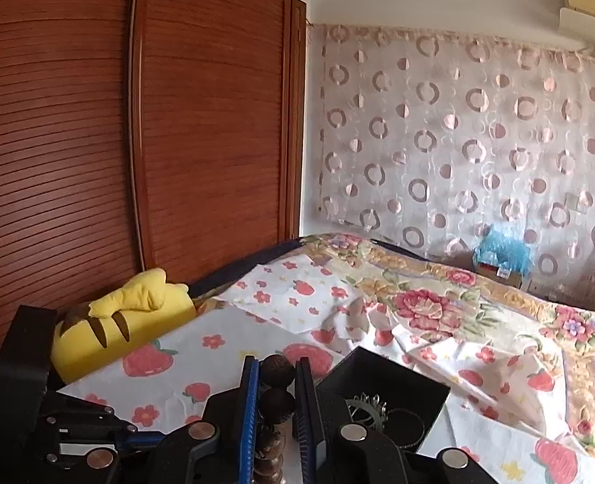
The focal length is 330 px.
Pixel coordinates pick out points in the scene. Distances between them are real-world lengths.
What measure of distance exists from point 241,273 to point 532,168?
174.8 cm

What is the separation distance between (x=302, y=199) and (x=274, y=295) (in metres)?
1.61

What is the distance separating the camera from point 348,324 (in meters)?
0.97

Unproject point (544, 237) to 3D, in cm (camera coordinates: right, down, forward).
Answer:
(150.9, -8.5, 160.6)

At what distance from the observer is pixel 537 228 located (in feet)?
5.36

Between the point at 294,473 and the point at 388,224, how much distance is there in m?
2.07

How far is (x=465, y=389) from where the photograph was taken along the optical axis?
27.29 inches

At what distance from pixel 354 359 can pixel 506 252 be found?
1.81 m

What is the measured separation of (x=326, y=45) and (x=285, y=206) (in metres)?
1.41

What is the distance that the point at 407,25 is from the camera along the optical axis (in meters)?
1.74

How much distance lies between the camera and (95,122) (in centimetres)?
73.9

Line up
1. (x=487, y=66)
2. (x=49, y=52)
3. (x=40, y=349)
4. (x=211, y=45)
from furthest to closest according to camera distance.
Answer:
(x=487, y=66), (x=211, y=45), (x=49, y=52), (x=40, y=349)

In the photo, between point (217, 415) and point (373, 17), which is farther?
point (373, 17)

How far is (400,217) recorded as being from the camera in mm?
2153

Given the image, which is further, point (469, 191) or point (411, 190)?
point (411, 190)

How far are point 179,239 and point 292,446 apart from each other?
0.87 metres

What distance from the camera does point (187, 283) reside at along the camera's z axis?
110.5 cm

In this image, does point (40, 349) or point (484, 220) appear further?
point (484, 220)

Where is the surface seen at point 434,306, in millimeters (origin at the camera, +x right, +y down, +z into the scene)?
(502, 224, 1119)

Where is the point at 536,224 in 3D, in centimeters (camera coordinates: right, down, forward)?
(145.9, -16.2, 163.4)

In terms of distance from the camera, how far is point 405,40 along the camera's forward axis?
1.78m

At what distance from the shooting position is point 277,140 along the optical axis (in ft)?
4.45

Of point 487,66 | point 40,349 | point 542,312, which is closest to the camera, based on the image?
point 40,349
